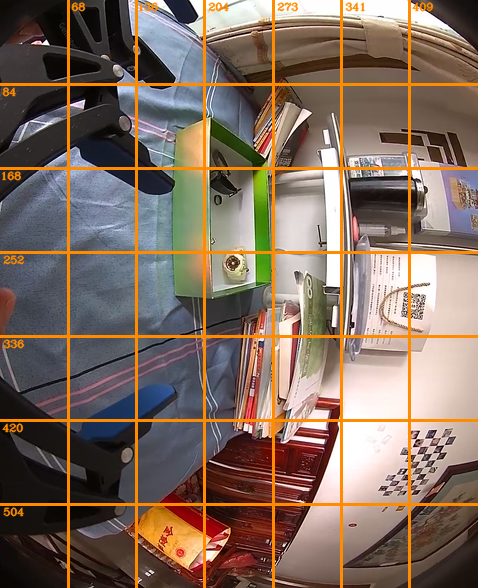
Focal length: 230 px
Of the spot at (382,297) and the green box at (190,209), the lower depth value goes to the green box at (190,209).
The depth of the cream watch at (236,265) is 43.0 cm.
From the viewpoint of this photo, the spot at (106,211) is 22.5 cm away.
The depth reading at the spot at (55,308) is 17.7 cm.
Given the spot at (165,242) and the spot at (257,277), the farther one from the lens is the spot at (257,277).
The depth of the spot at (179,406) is 34.2 cm.
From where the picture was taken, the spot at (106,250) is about 23.2 cm away.
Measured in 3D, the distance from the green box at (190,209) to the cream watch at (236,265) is 16.1 cm.
